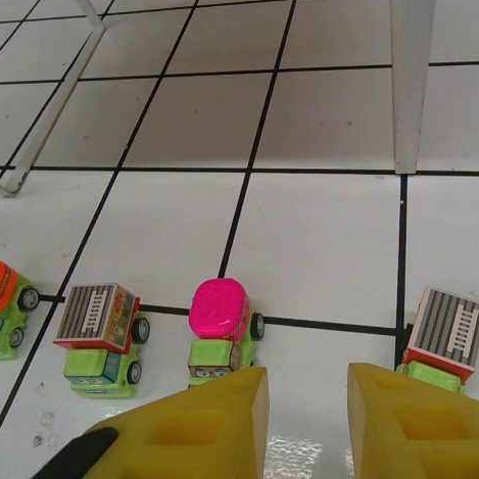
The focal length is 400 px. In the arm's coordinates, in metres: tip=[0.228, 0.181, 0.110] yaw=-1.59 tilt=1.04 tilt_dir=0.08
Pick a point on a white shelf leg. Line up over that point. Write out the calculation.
White shelf leg: pixel (413, 81)
Spot straight below the gripper: (346, 439)
Offset right in the picture: about 0.047 m
Offset up in the picture: about 0.138 m
Picture right, in the arm's axes = (cos(yaw), sin(yaw)) = (cos(-1.59), sin(-1.59)) = (-0.019, -1.000)
Picture up, in the arm's axes = (-sin(yaw), cos(yaw)) = (1.000, -0.019)
Move = offset right * picture right + offset up * picture up = 0.047 * (-0.019, -1.000) + 0.138 * (1.000, -0.019) = (0.137, -0.050) m
Target = tip + move = (0.228, 0.181) + (0.137, -0.050) = (0.365, 0.131) m
Length of the move = sqrt(0.137^2 + (-0.050)^2) = 0.146 m
Already lined up (within 0.02 m)? 0.146 >= 0.02, so no
